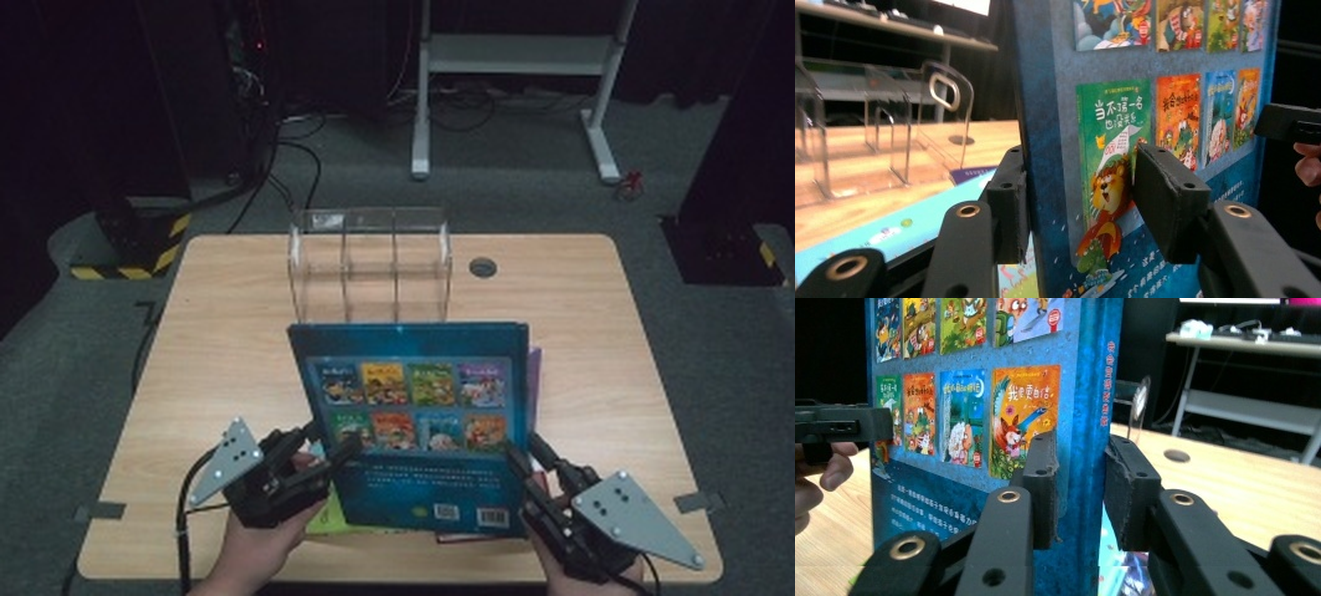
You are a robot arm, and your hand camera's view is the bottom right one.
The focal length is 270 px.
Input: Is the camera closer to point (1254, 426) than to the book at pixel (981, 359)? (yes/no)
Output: No
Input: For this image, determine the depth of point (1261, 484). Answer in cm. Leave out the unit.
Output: 45.2
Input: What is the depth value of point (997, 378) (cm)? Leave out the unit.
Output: 12.2
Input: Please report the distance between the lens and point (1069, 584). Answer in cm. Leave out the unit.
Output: 9.3
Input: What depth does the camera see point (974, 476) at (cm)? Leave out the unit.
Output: 14.4
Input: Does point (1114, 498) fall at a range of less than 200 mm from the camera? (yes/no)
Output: Yes
